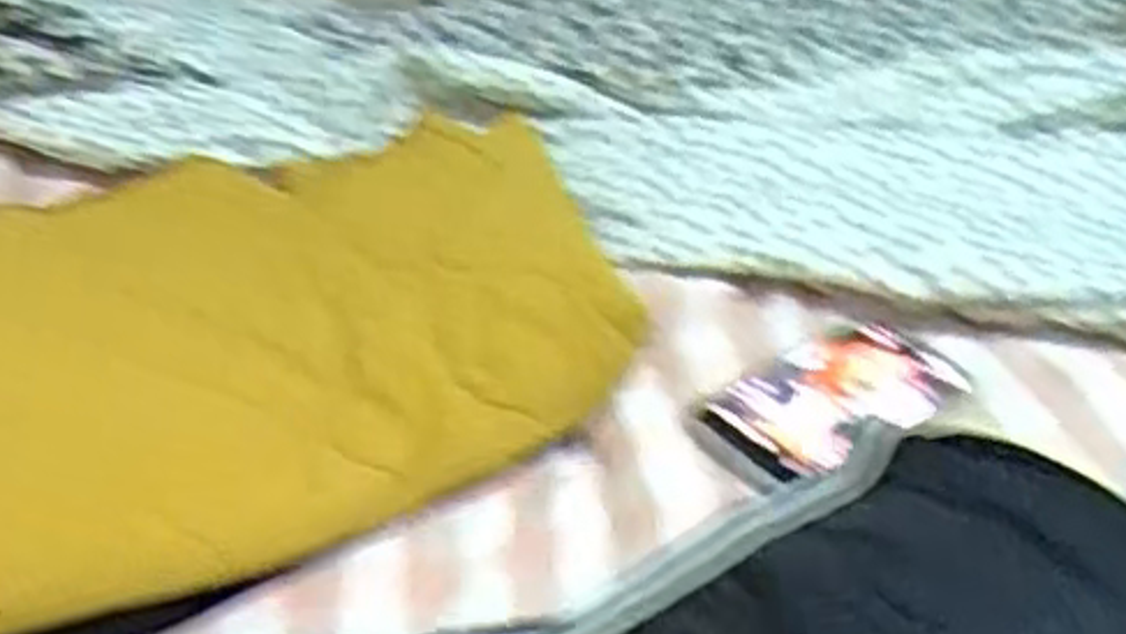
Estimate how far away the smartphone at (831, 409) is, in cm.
77.5
